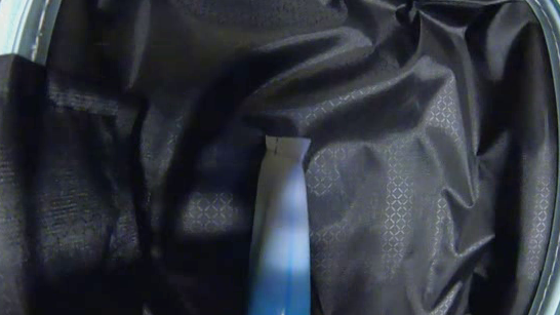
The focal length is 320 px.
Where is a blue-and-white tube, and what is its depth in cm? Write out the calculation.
Location: (279, 278)
Opposite edges: (250, 268), (311, 273)
Apparent size = √((311 - 250)² + (273 - 268)²) = 61 px
Real size ≈ 2.3 cm
Depth = focal length × real size / apparent size = 320 × 2.3 / 61 = 12.1 cm
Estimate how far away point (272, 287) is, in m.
0.114
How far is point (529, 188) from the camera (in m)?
0.134
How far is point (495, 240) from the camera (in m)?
0.158
